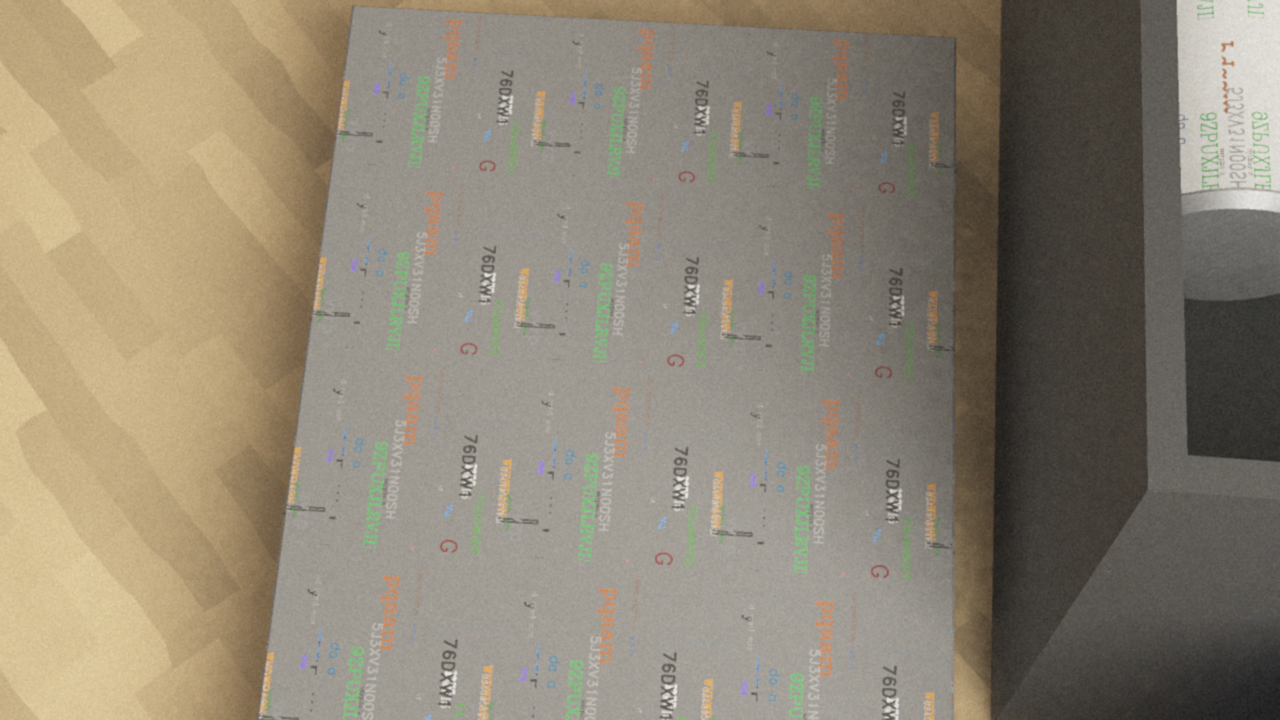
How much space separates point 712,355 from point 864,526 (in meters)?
0.07

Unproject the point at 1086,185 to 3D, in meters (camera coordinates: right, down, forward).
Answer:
(0.116, -0.045, 0.551)

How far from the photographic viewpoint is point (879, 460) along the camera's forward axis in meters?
0.63

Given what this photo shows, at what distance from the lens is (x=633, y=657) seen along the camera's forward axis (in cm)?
60.2

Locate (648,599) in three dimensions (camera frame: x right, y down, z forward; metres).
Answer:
(0.002, 0.069, 0.609)

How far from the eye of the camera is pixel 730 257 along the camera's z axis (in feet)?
2.14

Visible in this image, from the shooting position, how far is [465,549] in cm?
61.5

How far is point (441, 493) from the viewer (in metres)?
0.62

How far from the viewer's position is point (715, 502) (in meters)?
0.62

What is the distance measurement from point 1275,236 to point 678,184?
0.18m

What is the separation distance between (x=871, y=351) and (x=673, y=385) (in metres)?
0.06

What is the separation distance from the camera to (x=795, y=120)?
67.1 cm

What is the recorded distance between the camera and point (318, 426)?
63.0cm

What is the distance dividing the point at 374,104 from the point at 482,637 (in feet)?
0.59

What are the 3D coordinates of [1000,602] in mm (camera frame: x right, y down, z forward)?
(110, 74, 649)

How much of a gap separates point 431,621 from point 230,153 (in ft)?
0.68

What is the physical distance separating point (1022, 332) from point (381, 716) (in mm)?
223

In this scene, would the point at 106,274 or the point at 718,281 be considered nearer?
the point at 718,281

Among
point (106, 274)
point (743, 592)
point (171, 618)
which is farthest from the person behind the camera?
point (106, 274)

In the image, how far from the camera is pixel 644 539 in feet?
2.02

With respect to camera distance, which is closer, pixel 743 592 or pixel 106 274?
pixel 743 592

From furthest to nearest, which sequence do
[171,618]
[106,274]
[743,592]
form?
[106,274], [171,618], [743,592]

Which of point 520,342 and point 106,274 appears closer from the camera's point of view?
point 520,342
